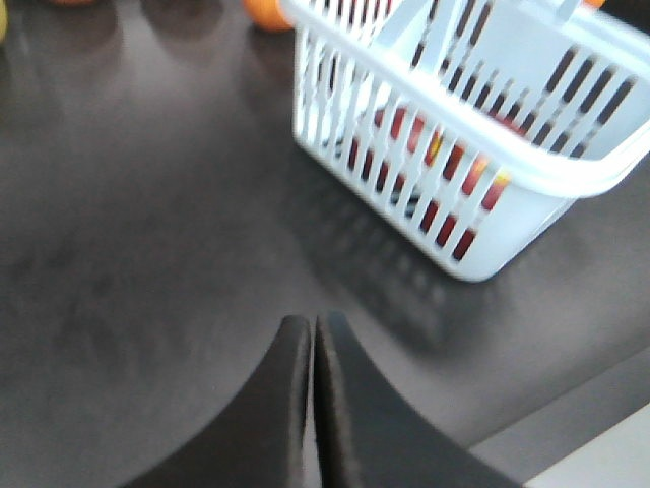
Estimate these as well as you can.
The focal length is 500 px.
The depth of pixel 520,107 is 461 millimeters.
The picture puts pixel 121,33 at a depth of 538 millimeters.
In this image, the depth of pixel 142,27 is roughly 550 millimeters.
In this image, the depth of pixel 173,444 is roughly 286 millimeters.
Going straight from pixel 142,153 to pixel 173,444 covers 243 millimeters.
